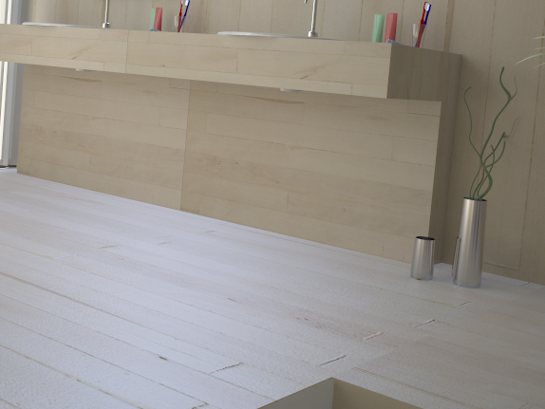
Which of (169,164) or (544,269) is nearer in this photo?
(544,269)

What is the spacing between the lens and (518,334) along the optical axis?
234cm

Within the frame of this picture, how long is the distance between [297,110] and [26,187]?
1490 mm

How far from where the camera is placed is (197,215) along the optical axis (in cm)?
369

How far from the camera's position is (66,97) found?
4.20 m

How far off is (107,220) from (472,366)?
1.80m

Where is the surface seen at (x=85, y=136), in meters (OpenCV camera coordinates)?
(-0.93, -0.34, 4.13)

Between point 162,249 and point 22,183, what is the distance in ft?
4.82

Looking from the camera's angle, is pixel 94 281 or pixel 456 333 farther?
pixel 94 281

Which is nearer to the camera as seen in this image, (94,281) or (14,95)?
(94,281)

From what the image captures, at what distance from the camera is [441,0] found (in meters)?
3.10

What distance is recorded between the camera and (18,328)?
6.53 ft

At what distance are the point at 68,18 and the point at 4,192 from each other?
1.07 metres

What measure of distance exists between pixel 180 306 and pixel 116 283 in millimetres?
276

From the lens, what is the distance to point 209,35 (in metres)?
3.09

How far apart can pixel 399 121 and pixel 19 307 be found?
61.5 inches

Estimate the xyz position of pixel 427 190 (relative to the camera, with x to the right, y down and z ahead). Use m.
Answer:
(0.56, -0.05, 3.05)

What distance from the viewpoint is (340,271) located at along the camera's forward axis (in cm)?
288

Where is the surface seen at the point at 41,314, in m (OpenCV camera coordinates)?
(-0.58, 0.27, 2.11)

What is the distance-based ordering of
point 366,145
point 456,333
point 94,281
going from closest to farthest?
1. point 456,333
2. point 94,281
3. point 366,145

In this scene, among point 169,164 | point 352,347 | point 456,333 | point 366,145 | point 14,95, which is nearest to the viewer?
point 352,347

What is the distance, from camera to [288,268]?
286cm

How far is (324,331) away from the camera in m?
2.20
